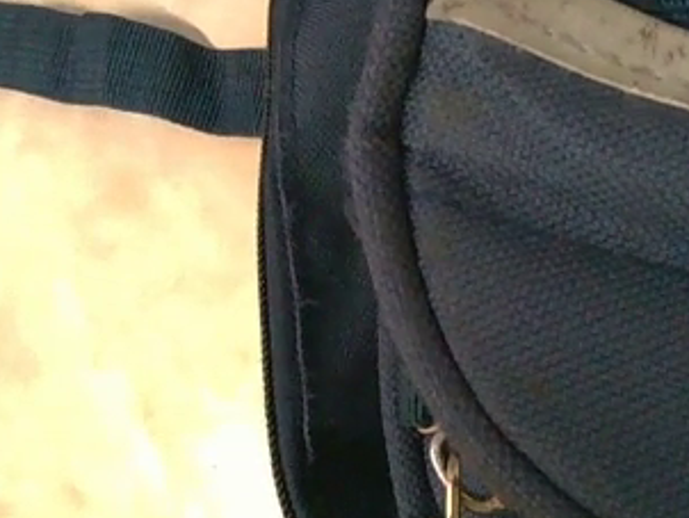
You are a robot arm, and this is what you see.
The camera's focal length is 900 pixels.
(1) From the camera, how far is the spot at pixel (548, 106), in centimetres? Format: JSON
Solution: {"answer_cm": 8}
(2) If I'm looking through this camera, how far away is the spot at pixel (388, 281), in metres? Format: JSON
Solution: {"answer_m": 0.08}
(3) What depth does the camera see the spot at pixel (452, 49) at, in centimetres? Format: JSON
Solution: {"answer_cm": 8}
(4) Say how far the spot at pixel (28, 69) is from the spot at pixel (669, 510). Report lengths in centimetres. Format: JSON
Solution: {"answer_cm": 23}
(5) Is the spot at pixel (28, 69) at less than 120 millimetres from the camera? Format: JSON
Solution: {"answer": false}
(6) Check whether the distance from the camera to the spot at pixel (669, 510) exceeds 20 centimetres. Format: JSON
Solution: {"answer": false}
